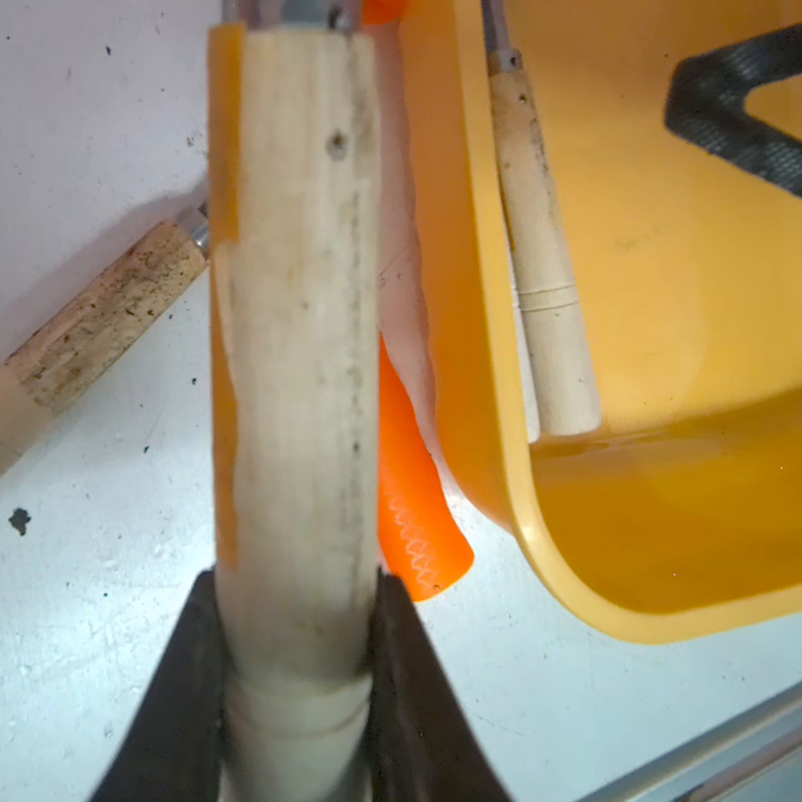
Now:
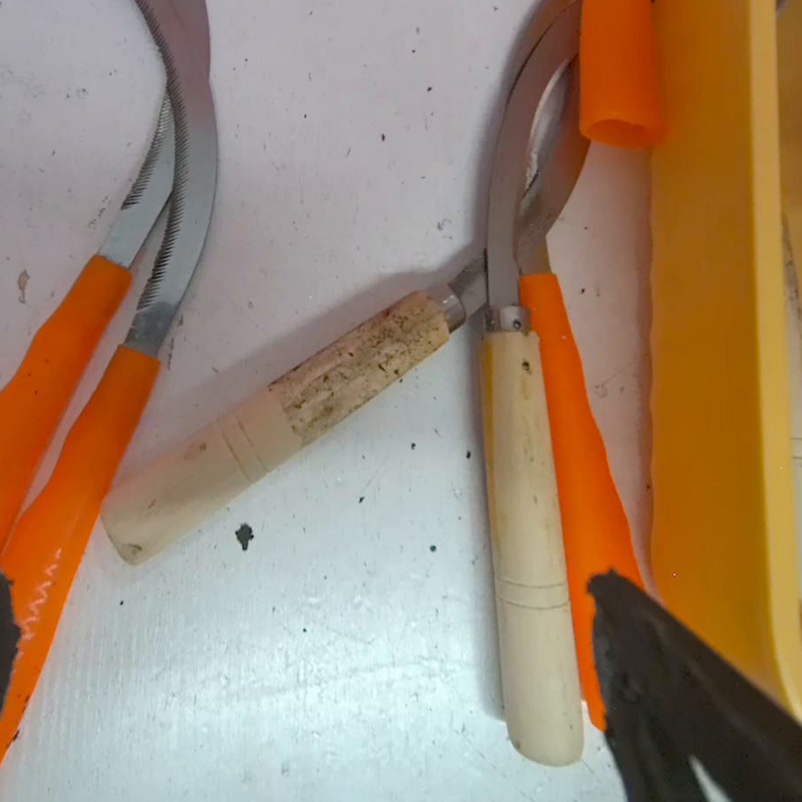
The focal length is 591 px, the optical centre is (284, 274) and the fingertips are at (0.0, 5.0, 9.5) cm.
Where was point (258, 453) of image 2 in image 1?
out of view
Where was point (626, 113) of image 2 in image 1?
out of view
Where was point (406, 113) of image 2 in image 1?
[132, 17]
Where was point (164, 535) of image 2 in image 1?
out of view
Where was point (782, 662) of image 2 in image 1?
[516, 505]
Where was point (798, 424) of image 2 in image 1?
[547, 276]
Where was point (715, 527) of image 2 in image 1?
[471, 393]
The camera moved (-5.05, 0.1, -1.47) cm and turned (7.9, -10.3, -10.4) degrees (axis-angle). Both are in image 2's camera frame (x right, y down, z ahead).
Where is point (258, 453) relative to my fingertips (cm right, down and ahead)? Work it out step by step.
In image 1: out of view, so can't triangulate
Estimated depth ≈ 18.8 cm
Right of the camera ≈ -0.8 cm
Down from the camera ≈ 5.3 cm
From the fingertips = (right, down, depth) − fingertips = (-0.8, 5.3, 18.8) − (0.0, 5.0, 9.5) = (-0.8, 0.3, 9.3) cm
If I closed now, would that point be between the fingertips? no
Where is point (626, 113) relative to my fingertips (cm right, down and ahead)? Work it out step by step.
In image 1: out of view, so can't triangulate
Estimated depth ≈ 21.6 cm
Right of the camera ≈ 12.5 cm
Down from the camera ≈ -5.5 cm
From the fingertips = (right, down, depth) − fingertips = (12.5, -5.5, 21.6) − (0.0, 5.0, 9.5) = (12.5, -10.5, 12.1) cm
If I closed now, would that point be between the fingertips? no
